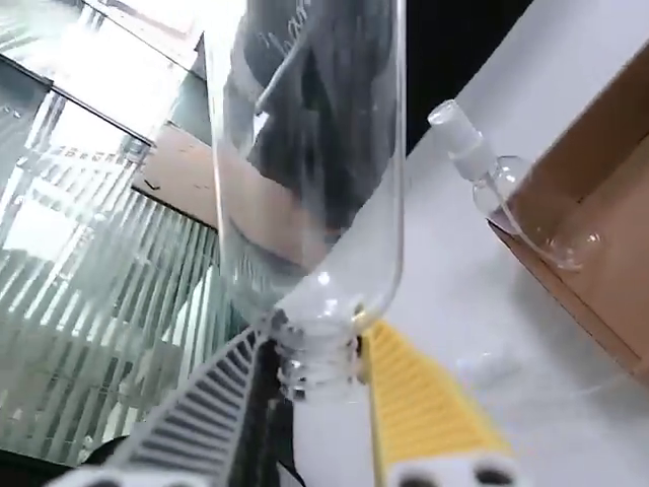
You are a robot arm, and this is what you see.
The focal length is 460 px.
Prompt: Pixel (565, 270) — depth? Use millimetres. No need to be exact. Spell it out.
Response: Three hundred fourteen millimetres.

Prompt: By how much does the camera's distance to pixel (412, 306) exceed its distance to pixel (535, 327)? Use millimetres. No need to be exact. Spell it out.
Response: One hundred eighteen millimetres.

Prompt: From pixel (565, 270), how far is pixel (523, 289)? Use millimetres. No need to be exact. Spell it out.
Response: Thirty-four millimetres.

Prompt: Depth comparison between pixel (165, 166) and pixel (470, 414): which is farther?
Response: Pixel (165, 166).

